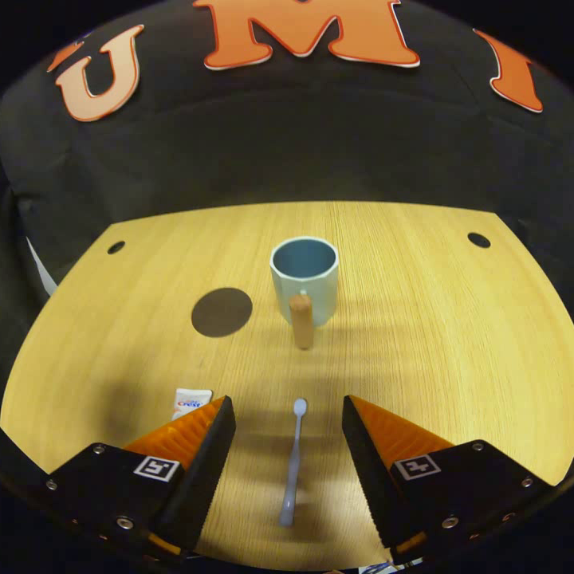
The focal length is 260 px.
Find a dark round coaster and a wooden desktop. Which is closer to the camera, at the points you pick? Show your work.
Dark round coaster: at (222, 312), depth ≈ 34.9 cm
Wooden desktop: at (450, 342), depth ≈ 26.4 cm
Comparison: 26.4 < 34.9
Answer: wooden desktop
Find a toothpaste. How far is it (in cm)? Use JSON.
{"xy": [191, 401], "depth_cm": 24.7}
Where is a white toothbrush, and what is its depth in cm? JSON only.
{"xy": [292, 462], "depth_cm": 19.6}
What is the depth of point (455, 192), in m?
0.462
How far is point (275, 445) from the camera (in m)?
0.212
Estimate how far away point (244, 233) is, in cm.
49.5
